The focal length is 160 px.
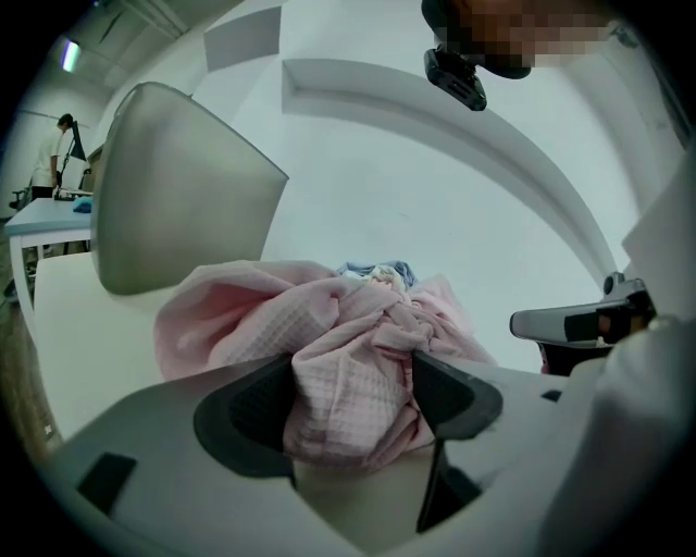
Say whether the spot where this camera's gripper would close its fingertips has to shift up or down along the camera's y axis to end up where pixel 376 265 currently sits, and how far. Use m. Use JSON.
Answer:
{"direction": "up", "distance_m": 0.079}

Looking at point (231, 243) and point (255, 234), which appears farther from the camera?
point (255, 234)

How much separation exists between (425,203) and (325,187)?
346 mm

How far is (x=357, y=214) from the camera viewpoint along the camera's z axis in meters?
0.527

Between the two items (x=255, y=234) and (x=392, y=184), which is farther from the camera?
(x=392, y=184)

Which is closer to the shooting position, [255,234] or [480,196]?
[255,234]

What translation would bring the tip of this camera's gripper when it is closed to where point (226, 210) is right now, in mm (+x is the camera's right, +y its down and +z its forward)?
(-210, -159, 110)

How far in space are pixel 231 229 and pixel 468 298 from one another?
752 mm

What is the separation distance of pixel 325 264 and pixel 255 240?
264 mm

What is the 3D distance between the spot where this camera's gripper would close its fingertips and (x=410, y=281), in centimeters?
34.4

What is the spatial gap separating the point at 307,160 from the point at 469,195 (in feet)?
1.968

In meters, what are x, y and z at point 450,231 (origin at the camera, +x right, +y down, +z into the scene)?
(0.353, -0.157, 0.518)

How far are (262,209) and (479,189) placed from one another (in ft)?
2.349

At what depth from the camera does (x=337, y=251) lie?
55.0 cm

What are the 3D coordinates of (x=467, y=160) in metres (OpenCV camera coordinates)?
(0.439, -0.436, 0.467)

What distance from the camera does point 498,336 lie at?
0.574 m

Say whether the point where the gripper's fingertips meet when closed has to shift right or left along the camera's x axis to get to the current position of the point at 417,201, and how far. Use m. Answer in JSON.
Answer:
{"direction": "right", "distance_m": 0.217}

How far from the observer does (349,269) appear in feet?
1.443

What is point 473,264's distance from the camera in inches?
20.94

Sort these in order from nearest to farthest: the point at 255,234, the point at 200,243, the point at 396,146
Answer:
the point at 200,243 < the point at 255,234 < the point at 396,146

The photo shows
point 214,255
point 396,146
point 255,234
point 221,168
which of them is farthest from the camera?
point 396,146

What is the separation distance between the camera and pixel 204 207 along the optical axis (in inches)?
7.08

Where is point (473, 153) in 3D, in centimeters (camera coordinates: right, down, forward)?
(47.5, -47.2, 45.9)

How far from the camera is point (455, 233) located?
518mm

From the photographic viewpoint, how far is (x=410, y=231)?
0.527 meters

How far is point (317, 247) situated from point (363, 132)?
0.452 meters

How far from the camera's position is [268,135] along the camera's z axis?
0.469m
